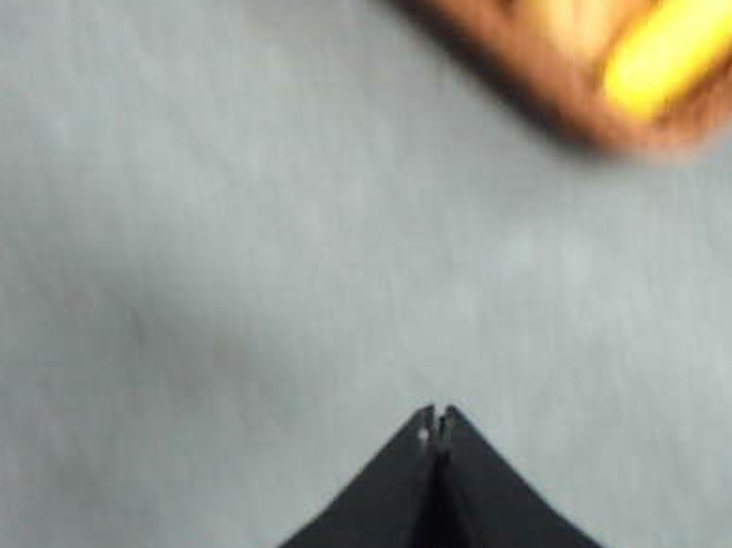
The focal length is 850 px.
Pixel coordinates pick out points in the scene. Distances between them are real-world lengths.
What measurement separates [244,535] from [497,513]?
274mm

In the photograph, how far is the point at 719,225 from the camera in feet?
1.352

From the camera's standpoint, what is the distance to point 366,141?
429 millimetres

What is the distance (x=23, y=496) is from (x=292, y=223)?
0.161 meters

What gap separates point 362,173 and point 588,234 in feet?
0.380

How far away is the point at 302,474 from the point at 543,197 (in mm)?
177

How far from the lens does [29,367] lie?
37.9cm

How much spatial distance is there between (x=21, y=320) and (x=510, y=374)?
21.6 cm

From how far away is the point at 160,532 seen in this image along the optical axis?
0.350 metres

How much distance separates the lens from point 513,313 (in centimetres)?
39.1

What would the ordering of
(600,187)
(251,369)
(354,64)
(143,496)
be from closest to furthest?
(143,496) < (251,369) < (600,187) < (354,64)

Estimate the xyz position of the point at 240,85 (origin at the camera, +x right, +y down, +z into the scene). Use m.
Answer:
(-0.064, -0.097, 0.443)

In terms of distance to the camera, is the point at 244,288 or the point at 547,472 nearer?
the point at 547,472

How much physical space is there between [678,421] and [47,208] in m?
0.306

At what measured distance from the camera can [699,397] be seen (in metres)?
0.375

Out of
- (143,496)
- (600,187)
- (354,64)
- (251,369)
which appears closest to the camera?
(143,496)

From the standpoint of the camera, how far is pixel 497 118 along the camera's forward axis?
43.4cm

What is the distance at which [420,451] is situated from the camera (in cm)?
11.2

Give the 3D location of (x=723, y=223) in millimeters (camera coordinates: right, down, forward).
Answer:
(179, -25, 413)

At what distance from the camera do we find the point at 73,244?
0.404 m

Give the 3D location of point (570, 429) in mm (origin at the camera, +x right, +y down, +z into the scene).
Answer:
(90, 68, 368)

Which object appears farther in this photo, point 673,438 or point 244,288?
point 244,288

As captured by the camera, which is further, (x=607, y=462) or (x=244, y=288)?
(x=244, y=288)
